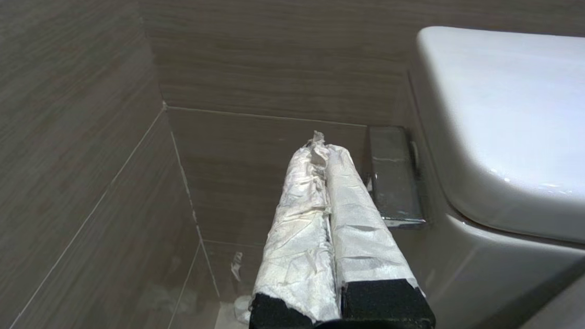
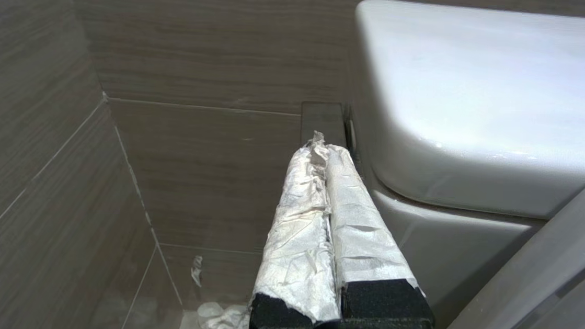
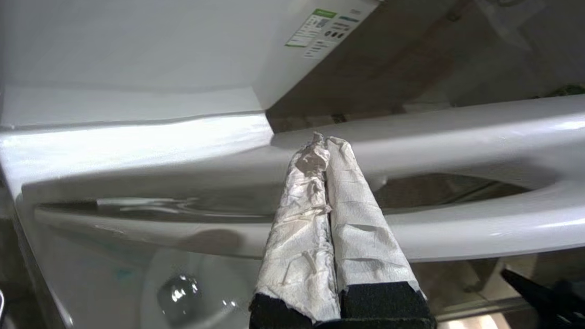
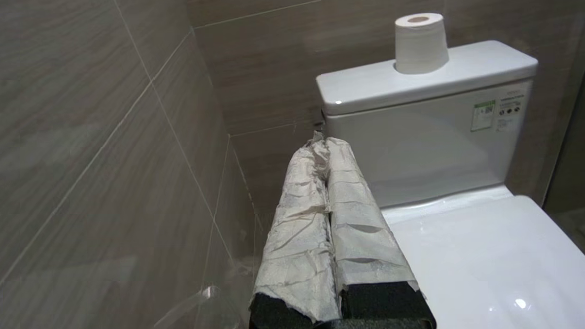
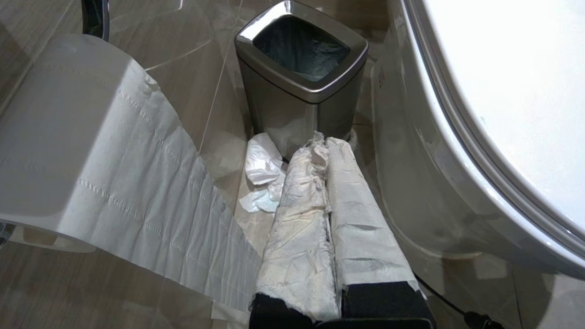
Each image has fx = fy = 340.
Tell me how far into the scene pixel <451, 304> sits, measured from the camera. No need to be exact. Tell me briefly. Estimated at 26 inches.
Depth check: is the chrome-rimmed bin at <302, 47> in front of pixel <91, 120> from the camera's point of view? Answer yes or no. No.
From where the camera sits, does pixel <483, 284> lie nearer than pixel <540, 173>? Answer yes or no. No.
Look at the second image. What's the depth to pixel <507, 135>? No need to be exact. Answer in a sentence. The camera is 5 inches from pixel <507, 135>.
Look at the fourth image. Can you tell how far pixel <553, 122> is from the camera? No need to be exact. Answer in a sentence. I'd say 40 inches.
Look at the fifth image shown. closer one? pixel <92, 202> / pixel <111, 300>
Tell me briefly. Pixel <92, 202>.
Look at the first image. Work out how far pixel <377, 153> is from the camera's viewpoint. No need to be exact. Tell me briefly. Around 9 inches.
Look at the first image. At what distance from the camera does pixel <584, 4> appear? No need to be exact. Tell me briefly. Somewhere near 13 inches.
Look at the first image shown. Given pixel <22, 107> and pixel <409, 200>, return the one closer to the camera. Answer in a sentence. Pixel <409, 200> is nearer.
